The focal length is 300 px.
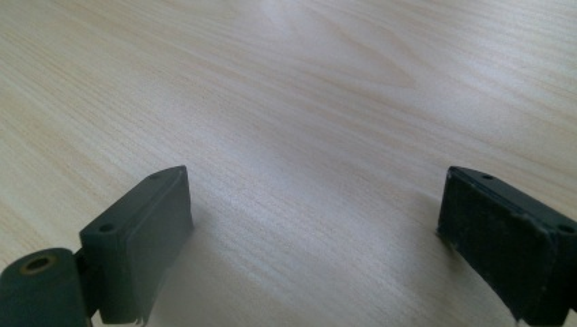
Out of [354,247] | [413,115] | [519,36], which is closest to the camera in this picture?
[354,247]

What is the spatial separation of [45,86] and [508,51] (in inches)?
8.46

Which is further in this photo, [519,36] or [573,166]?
[519,36]

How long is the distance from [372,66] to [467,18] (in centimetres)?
6.2

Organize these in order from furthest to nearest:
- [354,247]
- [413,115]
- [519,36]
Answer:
[519,36]
[413,115]
[354,247]

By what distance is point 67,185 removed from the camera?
11.1 centimetres

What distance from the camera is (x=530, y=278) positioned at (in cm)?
6.0

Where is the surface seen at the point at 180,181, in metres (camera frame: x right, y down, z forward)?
(-0.030, 0.005, 0.083)

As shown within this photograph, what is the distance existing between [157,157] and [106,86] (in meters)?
0.048

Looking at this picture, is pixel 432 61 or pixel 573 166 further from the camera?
pixel 432 61

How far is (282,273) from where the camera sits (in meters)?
0.095

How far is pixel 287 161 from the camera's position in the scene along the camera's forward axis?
0.113 metres

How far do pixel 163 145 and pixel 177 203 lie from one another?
0.045 metres

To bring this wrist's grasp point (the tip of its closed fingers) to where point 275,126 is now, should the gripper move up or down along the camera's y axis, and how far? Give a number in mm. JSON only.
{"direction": "up", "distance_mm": 22}

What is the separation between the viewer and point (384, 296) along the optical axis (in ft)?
0.299

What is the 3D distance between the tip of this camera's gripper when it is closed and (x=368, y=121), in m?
0.034

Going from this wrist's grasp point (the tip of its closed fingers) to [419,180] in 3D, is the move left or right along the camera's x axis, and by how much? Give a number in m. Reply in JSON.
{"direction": "right", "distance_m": 0.040}

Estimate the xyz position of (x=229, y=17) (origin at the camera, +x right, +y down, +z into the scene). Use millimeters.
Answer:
(-30, -76, 153)

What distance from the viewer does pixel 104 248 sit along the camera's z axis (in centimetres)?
5.7

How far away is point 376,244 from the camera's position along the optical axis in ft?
0.323

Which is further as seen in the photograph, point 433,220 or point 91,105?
point 91,105

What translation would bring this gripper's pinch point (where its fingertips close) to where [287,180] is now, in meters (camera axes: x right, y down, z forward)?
(-0.009, 0.000, -0.003)

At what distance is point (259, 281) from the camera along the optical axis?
94mm

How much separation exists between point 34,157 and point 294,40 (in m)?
0.122

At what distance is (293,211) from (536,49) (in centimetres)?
13.9

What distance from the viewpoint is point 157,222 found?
70mm

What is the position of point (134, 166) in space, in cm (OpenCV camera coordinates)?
(-5.9, 0.1, 11.4)
